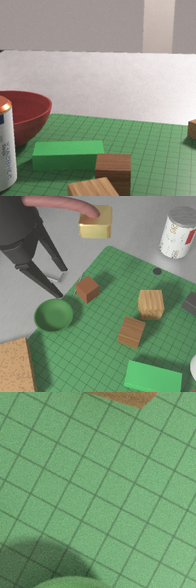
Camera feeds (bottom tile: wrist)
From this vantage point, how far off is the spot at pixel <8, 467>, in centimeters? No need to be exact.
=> about 25 centimeters
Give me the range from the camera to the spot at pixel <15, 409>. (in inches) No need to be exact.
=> about 10 inches
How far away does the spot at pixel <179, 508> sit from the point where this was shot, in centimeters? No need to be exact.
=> about 26 centimeters
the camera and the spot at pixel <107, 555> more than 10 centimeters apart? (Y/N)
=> Y
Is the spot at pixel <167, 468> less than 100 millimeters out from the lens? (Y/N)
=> N
